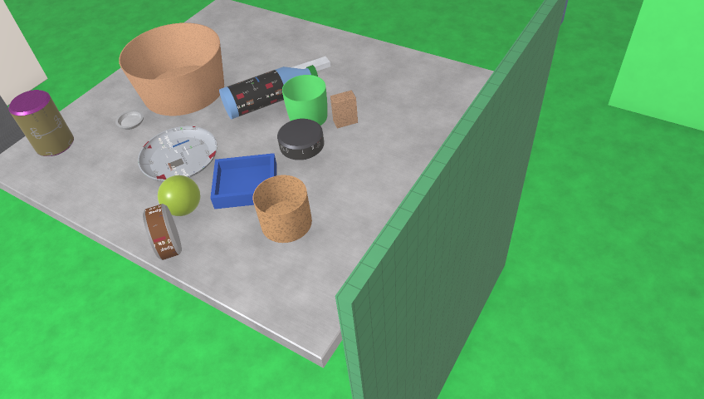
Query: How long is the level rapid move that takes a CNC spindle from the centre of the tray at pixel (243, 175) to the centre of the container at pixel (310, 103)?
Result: 0.209m.
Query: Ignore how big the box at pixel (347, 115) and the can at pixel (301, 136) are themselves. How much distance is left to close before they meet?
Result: 0.037m.
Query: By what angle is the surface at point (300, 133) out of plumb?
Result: 90°.
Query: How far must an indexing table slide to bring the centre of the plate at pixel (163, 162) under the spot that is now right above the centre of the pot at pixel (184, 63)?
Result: 0.220m.
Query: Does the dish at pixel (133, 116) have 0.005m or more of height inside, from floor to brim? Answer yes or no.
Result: Yes.
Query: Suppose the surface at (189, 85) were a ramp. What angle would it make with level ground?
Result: 82°.
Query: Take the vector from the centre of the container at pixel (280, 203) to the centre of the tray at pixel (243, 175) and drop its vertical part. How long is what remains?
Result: 0.120m.
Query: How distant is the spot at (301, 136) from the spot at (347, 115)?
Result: 0.106m.
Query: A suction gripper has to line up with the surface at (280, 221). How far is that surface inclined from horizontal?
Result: 90°.
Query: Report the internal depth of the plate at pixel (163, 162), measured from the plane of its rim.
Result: 0.013m.
